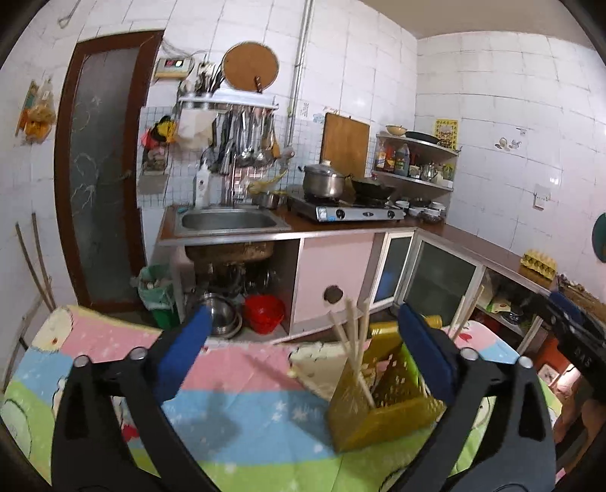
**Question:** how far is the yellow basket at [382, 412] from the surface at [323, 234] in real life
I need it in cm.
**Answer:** 94.1 cm or so.

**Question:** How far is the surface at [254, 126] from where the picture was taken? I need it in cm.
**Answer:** The surface at [254, 126] sits about 125.3 cm away.

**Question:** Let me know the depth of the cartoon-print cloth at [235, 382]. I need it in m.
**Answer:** Approximately 0.291 m.

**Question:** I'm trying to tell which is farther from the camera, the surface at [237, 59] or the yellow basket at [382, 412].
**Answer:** The surface at [237, 59], I'd say.

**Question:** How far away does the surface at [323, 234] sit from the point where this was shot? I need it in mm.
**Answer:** 1086 mm from the camera.

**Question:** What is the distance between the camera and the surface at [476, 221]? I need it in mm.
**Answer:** Around 1532 mm.

